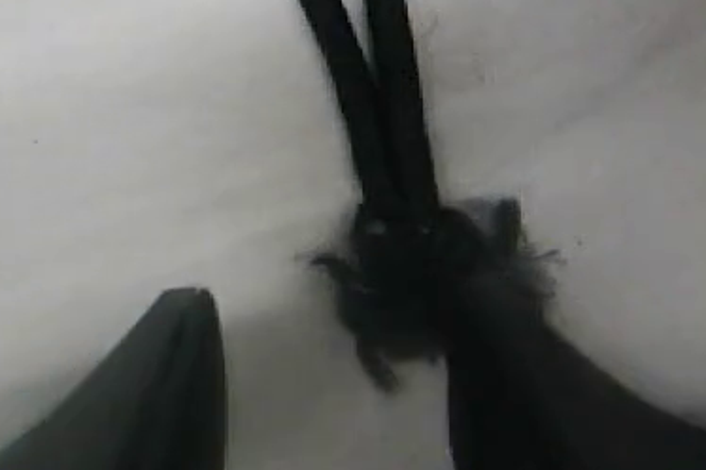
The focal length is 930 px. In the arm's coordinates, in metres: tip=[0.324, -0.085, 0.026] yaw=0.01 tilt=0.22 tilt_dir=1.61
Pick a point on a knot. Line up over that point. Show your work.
Knot: pixel (406, 274)
Spot straight below the gripper: (338, 285)
Offset right in the image ≈ 0.012 m
Offset up in the image ≈ 0.002 m
Image right, in the arm's axes = (cos(yaw), sin(yaw)) = (cos(0.01), sin(0.01)) = (1.000, 0.010)
Image up, in the arm's axes = (-sin(yaw), cos(yaw)) = (-0.010, 1.000)
Move = offset right × image right + offset up × image up = 0.012 × (1.000, 0.010) + 0.002 × (-0.010, 1.000) = (0.012, 0.002) m
Target = tip + move = (0.324, -0.085) + (0.012, 0.002) = (0.336, -0.083) m
Distance to move = √(0.012² + 0.002²) = 0.012 m
Lined up before moving (within 0.02 m)? 0.012 < 0.02, so yes
